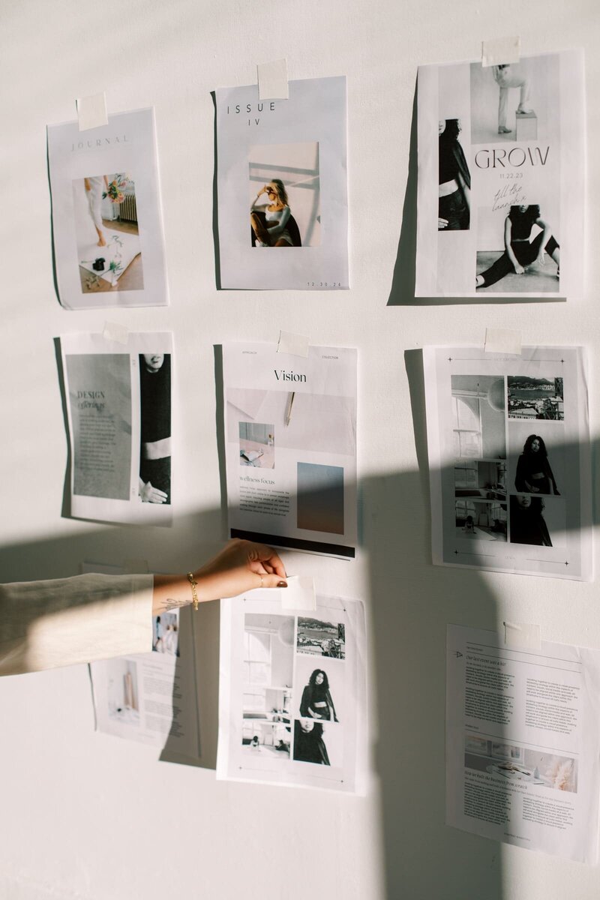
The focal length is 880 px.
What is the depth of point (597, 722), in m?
1.119
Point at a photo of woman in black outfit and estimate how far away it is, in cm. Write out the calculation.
Pixel: (156, 427)
Edges: (156, 354), (156, 501)
Size in pixels = 501 - 354 = 147 px
Physical size ≈ 22.1 cm
Depth = focal length * physical size / size in pixels = 880 * 22.1 / 147 = 132.3 cm
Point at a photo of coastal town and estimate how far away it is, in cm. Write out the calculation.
Pixel: (535, 397)
Edges: (508, 392), (564, 404)
Size in pixels = sqrt((564 - 508)^2 + (404 - 392)^2) = 57 px
Physical size ≈ 7.0 cm
Depth = focal length * physical size / size in pixels = 880 * 7.0 / 57 = 108.1 cm
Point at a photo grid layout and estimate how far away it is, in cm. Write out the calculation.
Pixel: (508, 459)
Edges: (503, 376), (514, 541)
Size in pixels = sqrt((514 - 503)^2 + (541 - 376)^2) = 165 px
Physical size ≈ 20.9 cm
Depth = focal length * physical size / size in pixels = 880 * 20.9 / 165 = 111.5 cm
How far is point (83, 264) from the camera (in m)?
1.317
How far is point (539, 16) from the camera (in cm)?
101.4
